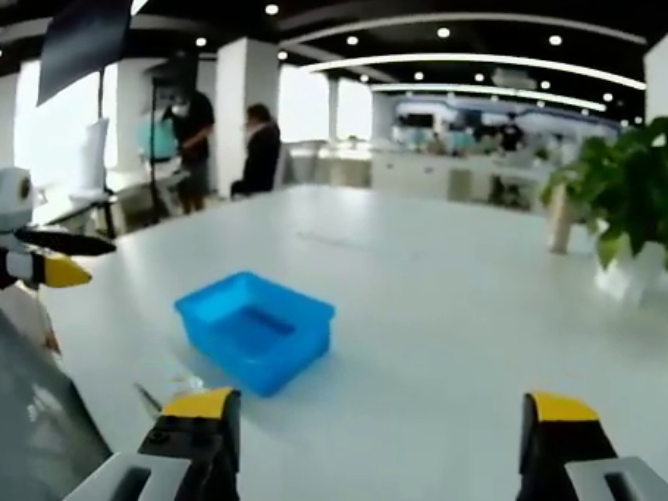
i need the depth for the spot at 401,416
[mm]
Estimated at 254 millimeters.

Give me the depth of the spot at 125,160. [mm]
I'd say 3399 millimeters.

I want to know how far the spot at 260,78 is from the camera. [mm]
3678 millimeters from the camera.

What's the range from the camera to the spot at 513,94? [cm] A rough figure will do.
Maybe 399 centimeters.

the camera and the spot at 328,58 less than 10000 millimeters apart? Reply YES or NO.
YES

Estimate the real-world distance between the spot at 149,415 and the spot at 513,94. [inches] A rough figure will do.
It comes to 217 inches.

